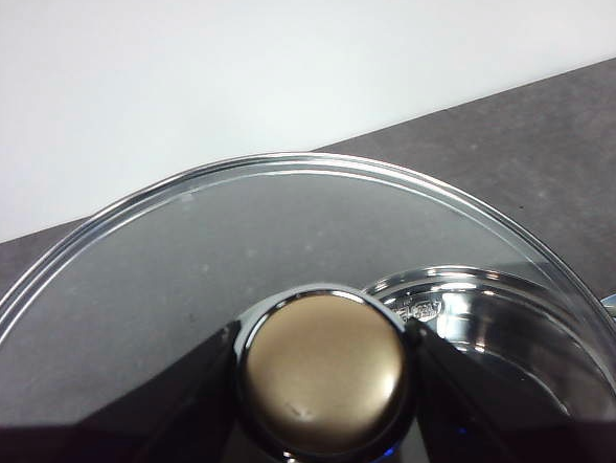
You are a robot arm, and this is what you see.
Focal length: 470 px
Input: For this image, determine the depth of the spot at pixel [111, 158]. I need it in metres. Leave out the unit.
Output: 0.735
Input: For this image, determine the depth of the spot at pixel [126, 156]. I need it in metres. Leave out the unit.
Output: 0.740
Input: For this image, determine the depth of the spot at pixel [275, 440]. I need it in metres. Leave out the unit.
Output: 0.098
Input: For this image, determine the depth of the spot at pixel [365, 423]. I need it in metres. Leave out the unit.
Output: 0.098
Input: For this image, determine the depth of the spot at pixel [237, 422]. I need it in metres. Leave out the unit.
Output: 0.113
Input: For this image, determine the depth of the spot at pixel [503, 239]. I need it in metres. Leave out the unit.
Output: 0.190
